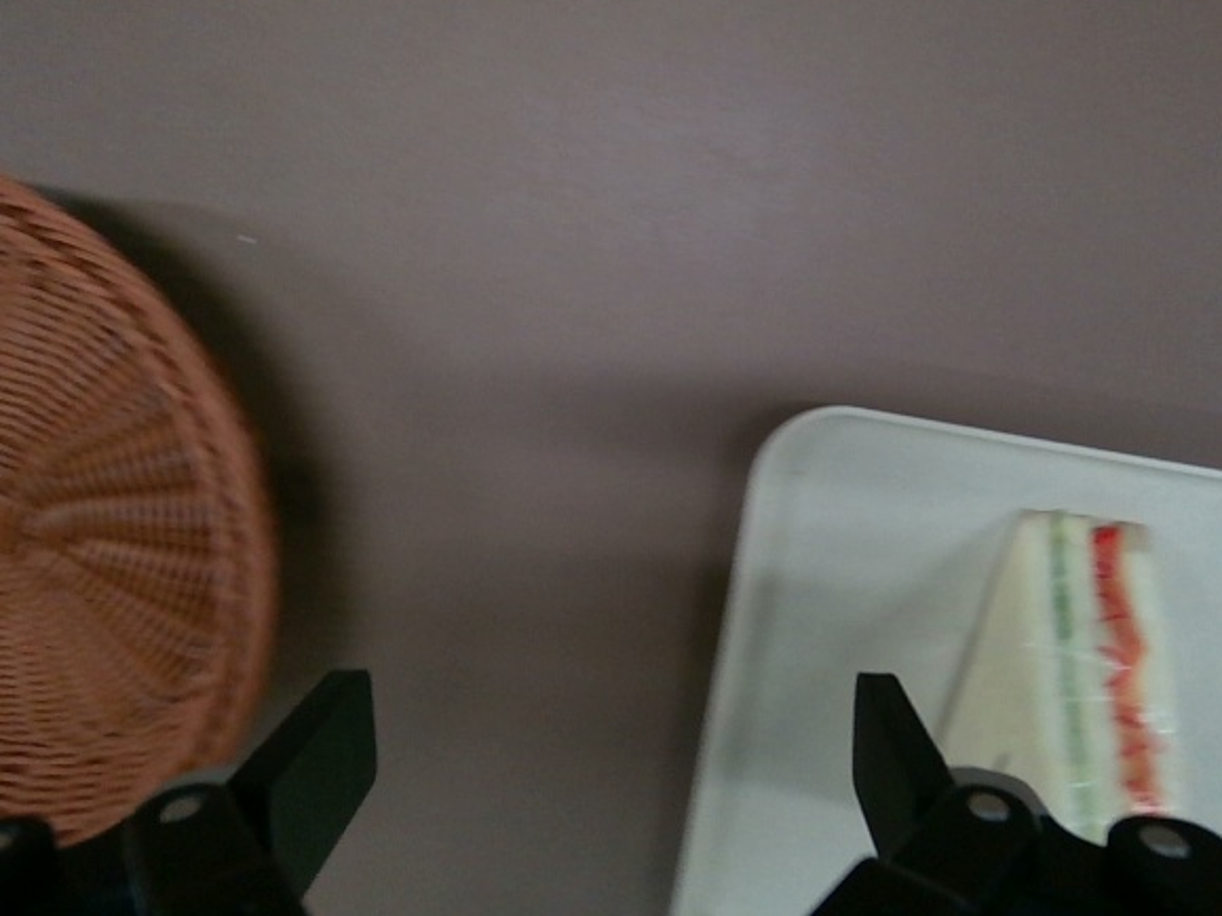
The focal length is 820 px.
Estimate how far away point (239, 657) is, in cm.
30.0
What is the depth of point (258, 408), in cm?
34.2
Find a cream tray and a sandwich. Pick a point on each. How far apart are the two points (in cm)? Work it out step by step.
Cream tray: pixel (887, 539), depth ≈ 33.2 cm
Sandwich: pixel (1066, 674), depth ≈ 29.5 cm
Difference in the image plane ≈ 7.1 cm
Depth difference = 33.2 - 29.5 = 3.7 cm
Straight-line distance = √(difference in the image plane² + depth difference²) = √(7.1² + 3.7²) = 8.0 cm
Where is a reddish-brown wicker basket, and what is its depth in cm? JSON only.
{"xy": [106, 560], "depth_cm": 34.2}
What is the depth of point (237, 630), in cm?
29.9
